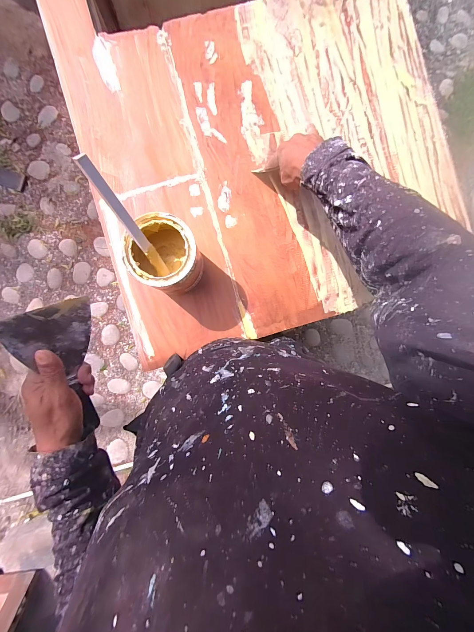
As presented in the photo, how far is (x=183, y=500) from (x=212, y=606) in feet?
0.207

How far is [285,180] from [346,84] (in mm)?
309

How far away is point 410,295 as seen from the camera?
0.261 metres

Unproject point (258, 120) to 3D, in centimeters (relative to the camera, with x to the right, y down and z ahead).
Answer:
(4.3, -39.8, 52.2)

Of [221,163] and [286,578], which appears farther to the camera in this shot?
[221,163]

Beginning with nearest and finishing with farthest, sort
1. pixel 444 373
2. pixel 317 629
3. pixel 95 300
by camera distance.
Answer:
pixel 317 629, pixel 444 373, pixel 95 300

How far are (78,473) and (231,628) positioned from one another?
0.275 metres

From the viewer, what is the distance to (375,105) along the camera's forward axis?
53.2 cm

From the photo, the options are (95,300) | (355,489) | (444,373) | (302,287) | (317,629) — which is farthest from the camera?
(95,300)

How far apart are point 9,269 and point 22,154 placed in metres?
0.689

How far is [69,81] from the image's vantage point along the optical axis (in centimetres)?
51.8

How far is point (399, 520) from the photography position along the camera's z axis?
0.401 feet

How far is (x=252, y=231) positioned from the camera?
51.6 centimetres

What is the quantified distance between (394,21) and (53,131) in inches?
69.84

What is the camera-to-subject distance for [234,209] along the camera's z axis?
1.693 ft

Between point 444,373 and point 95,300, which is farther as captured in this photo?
point 95,300

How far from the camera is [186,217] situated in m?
0.510

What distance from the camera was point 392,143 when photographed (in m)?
0.532

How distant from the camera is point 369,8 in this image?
0.532 meters

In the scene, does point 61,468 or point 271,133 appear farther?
point 271,133

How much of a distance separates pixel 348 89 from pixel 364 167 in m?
0.340

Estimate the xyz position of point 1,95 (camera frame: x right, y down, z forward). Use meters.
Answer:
(-1.437, -1.345, 1.563)

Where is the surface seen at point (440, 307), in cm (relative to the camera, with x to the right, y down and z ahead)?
(18.0, -0.7, 22.6)
